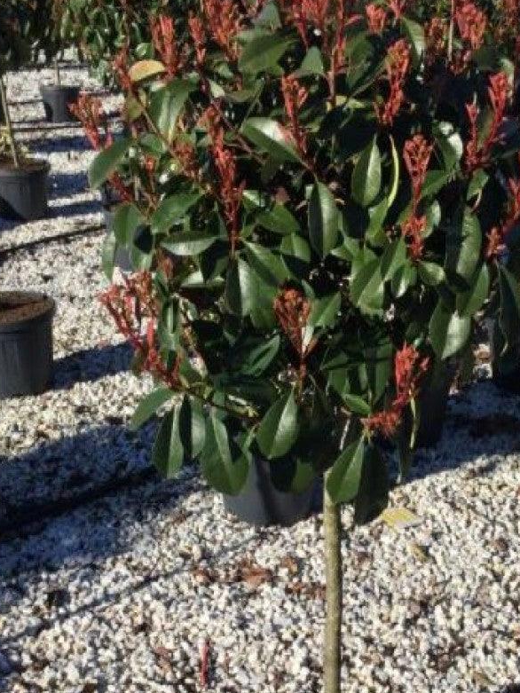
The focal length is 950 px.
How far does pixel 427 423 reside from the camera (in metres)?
4.95

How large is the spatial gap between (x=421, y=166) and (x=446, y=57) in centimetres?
61

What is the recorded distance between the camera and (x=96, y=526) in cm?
452

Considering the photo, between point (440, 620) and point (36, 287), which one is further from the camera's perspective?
point (36, 287)

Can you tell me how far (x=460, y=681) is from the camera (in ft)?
11.4

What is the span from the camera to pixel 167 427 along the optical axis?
2.04 m

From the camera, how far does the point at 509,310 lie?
1848 millimetres

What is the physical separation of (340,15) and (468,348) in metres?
0.71

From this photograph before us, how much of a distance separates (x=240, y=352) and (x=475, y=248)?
0.53 m

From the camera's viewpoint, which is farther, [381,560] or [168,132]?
[381,560]

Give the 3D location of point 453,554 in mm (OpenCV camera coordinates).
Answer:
(880, 942, 4231)

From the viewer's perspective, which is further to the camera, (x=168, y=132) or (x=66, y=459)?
(x=66, y=459)

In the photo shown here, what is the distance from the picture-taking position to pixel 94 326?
6.70m

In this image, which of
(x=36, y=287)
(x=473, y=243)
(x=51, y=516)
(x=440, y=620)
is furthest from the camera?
(x=36, y=287)

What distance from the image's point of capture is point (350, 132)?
1851 mm

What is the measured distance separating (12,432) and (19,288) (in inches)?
94.6

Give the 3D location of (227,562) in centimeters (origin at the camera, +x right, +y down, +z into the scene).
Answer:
(-15, 96, 421)

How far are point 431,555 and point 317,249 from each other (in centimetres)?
268

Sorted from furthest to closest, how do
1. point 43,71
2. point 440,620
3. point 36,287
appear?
point 43,71
point 36,287
point 440,620

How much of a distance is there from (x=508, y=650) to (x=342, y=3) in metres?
2.65

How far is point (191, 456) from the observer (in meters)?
2.02

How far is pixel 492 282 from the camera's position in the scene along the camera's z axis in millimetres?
1910

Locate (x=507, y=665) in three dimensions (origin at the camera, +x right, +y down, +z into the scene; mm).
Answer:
(952, 1228, 3546)
